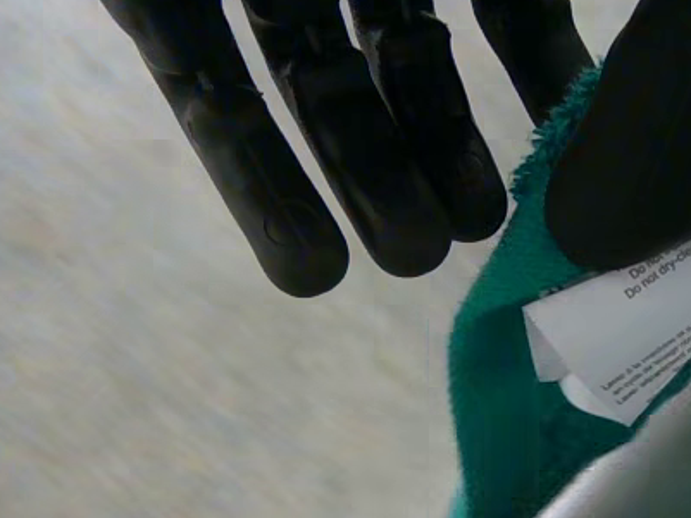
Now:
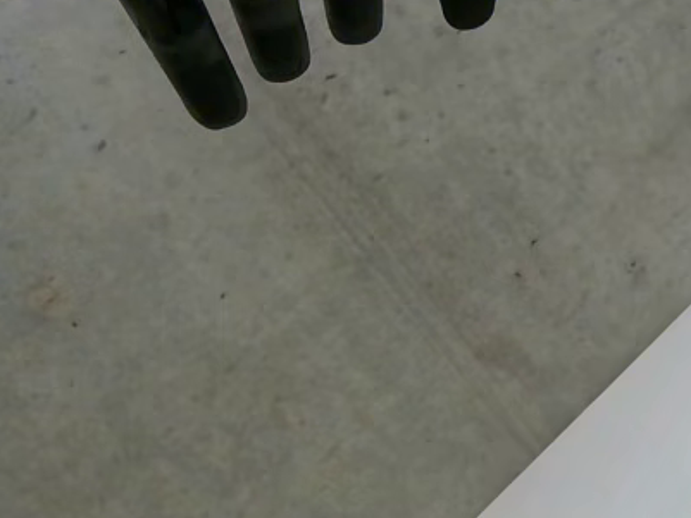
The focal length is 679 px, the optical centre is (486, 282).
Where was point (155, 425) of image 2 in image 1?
[157, 371]
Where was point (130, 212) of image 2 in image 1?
[126, 138]
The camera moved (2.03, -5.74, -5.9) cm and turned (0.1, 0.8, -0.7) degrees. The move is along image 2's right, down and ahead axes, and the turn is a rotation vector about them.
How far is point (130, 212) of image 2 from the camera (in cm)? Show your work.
In image 1: (126, 138)
Lens distortion: small
With the camera's turn undone = (126, 138) rotated by (-0.1, -0.8, 0.7) degrees = (116, 134)
Shift in y = 134 - 212 = -78 px
Pixels from centre = 134 - 282 = -148 px
Depth = (focal length * move down - pixels from centre * move ahead) / shift = (679 * (-5.74) - (-148) * (-5.9)) / (-78) = (-3897.46 - 873.2) / (-78) = -4770.66 / (-78) = 61.2 cm
